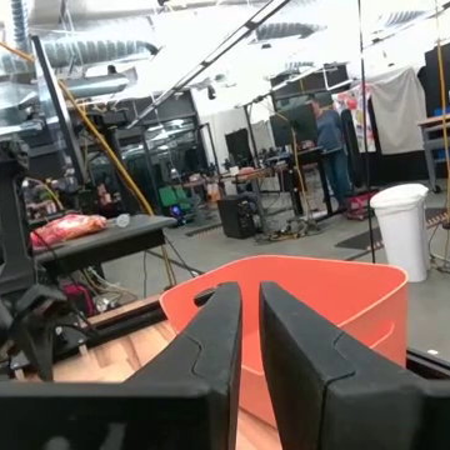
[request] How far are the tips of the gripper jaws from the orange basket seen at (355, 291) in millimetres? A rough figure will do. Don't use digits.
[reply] three hundred ninety millimetres
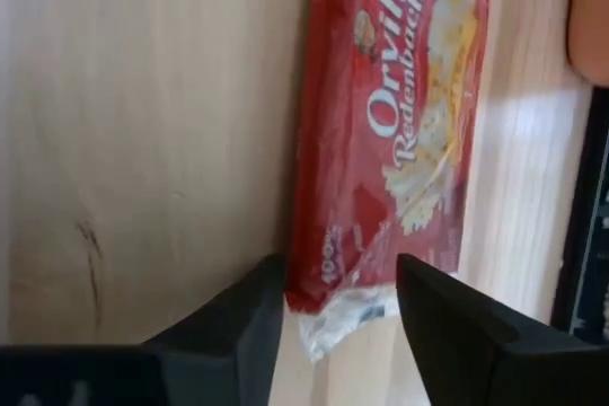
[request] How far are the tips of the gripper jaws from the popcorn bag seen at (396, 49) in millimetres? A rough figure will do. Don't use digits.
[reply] sixty-six millimetres
